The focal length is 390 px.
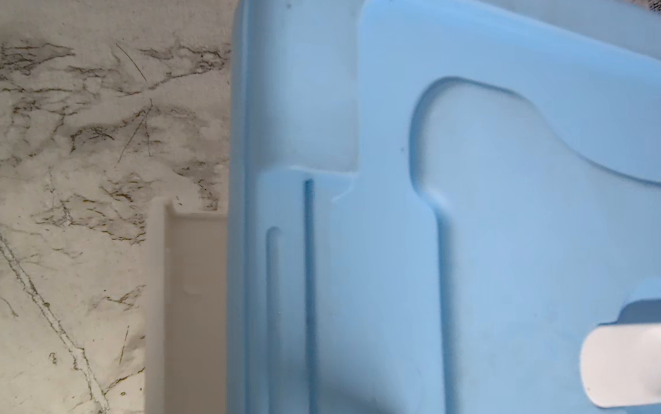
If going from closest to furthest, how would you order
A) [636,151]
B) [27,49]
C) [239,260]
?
[239,260] < [636,151] < [27,49]

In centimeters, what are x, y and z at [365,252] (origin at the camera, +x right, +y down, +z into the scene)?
(0.8, 1.0, 9.1)

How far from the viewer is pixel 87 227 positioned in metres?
0.21

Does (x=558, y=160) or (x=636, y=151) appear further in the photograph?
(x=636, y=151)

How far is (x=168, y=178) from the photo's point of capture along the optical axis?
240 millimetres

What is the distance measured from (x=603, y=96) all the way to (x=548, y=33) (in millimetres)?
32

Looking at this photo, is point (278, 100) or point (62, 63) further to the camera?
point (62, 63)

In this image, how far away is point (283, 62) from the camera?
0.291 ft

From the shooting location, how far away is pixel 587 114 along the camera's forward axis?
0.14 m

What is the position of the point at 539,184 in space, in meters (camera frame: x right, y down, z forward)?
(0.061, -0.005, 0.128)

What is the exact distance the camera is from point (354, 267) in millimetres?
89

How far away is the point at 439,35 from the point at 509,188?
4.5 cm

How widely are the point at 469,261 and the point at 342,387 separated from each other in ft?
0.16

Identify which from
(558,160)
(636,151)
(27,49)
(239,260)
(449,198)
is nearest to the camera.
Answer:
(239,260)

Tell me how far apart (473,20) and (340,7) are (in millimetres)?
46

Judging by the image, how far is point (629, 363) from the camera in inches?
5.13

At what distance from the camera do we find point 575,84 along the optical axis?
5.71 inches

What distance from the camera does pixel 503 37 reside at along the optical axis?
132 millimetres

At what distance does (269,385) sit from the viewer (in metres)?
0.07

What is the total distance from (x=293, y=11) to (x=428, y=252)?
0.06 m

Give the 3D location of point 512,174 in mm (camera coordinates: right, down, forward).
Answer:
(51, -8, 123)

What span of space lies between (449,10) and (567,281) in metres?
0.08

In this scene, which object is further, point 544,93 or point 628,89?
point 628,89
